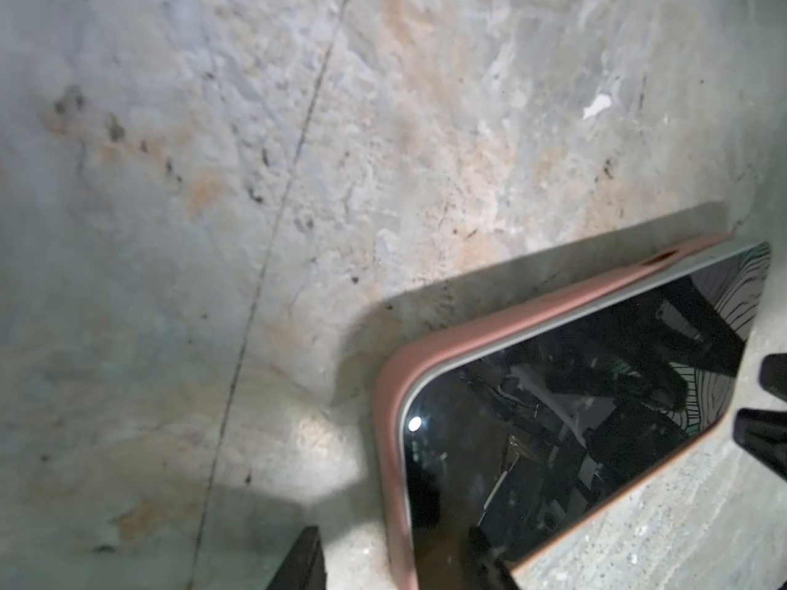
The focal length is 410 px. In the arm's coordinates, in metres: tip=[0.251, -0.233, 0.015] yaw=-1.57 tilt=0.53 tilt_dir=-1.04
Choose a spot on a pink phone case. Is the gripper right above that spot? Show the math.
Pink phone case: pixel (449, 344)
Where the gripper would land: (376, 536)
Offset right in the image ≈ 0.015 m
Offset up in the image ≈ 0.043 m
Image right, in the arm's axes = (cos(yaw), sin(yaw)) = (cos(-1.57), sin(-1.57)) = (0.001, -1.000)
Image up, in the arm's axes = (-sin(yaw), cos(yaw)) = (1.000, 0.001)
Move = offset right × image right + offset up × image up = 0.015 × (0.001, -1.000) + 0.043 × (1.000, 0.001) = (0.043, -0.015) m
New position = tip + move = (0.251, -0.233) + (0.043, -0.015) = (0.294, -0.248) m
Distance to move = √(0.043² + (-0.015)²) = 0.046 m
Lined up (within 0.02 m)? 0.046 ≥ 0.02, so no
